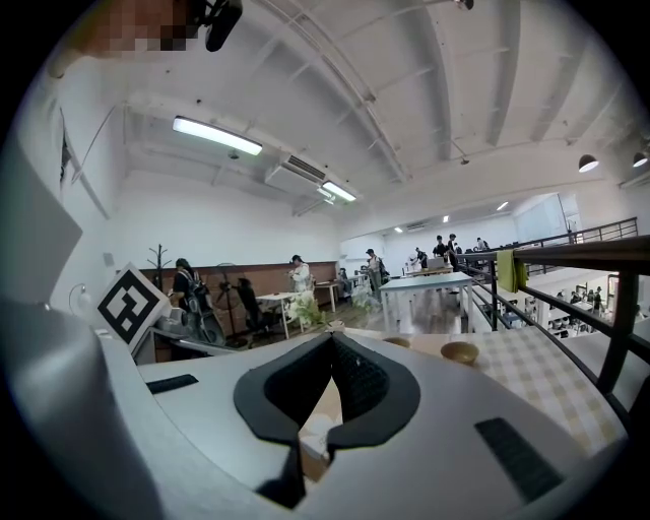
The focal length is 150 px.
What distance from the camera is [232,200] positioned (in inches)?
103.46

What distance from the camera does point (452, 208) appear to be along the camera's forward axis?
3074mm

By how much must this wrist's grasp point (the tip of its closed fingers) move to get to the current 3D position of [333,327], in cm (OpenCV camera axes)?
(1.2, 24.2, 51.7)

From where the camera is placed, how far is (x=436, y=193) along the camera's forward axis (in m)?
3.257

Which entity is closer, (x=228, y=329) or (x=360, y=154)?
(x=228, y=329)

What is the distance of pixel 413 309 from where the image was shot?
9.210ft

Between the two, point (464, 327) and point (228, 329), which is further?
point (228, 329)

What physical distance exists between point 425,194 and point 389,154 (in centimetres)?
154.4

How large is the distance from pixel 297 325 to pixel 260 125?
3.472 metres

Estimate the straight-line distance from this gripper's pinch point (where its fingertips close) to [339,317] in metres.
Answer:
3.282

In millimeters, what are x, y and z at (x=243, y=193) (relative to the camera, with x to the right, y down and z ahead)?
(-1890, -1391, 2825)

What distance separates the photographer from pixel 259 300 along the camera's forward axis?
2570 millimetres

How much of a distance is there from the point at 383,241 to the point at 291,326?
178.78 inches

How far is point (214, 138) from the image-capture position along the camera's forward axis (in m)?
1.277

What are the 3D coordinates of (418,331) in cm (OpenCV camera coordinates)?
(122.5, 103.0, 187.5)

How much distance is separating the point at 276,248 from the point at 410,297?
140.77 inches

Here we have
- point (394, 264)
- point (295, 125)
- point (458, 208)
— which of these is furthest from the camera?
point (394, 264)

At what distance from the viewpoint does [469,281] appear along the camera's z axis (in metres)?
1.339

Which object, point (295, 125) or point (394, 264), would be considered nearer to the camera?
point (295, 125)

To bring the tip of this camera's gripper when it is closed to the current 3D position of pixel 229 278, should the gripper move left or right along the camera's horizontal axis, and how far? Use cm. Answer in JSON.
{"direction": "left", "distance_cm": 175.8}

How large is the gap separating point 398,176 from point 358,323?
3541mm

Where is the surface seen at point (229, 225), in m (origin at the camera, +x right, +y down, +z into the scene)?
(-1.956, -0.625, 2.536)

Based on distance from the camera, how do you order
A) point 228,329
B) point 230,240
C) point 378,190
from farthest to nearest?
point 378,190, point 230,240, point 228,329

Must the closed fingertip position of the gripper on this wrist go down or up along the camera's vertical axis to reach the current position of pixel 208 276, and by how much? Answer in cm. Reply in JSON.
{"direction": "down", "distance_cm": 23.6}

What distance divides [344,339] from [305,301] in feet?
1.945

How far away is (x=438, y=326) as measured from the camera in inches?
73.00

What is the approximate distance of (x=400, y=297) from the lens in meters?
3.935
